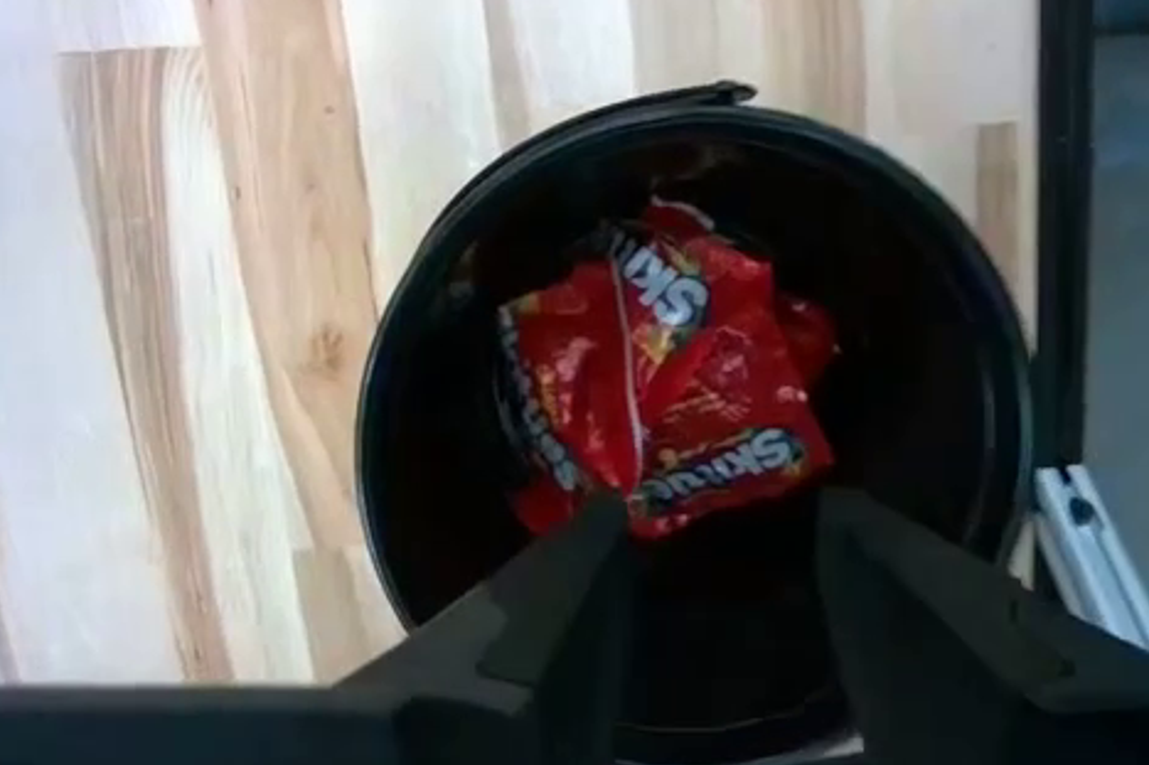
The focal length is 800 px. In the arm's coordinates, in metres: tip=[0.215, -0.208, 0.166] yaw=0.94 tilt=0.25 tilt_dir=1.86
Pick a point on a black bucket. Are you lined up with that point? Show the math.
Black bucket: pixel (731, 704)
Spot straight below the gripper: (631, 394)
Offset right in the image ≈ 0.020 m
Offset up in the image ≈ -0.071 m
Image right, in the arm's axes = (cos(yaw), sin(yaw)) = (cos(0.94), sin(0.94)) = (0.590, 0.808)
Image up, in the arm's axes = (-sin(yaw), cos(yaw)) = (-0.808, 0.590)
Move = offset right × image right + offset up × image up = 0.020 × (0.590, 0.808) + (-0.071) × (-0.808, 0.590) = (0.069, -0.026) m
Goal = tip + move = (0.215, -0.208) + (0.069, -0.026) = (0.284, -0.234) m
Distance to move = √(0.069² + (-0.026)²) = 0.074 m
Lined up (within 0.02 m)? 0.074 ≥ 0.02, so no
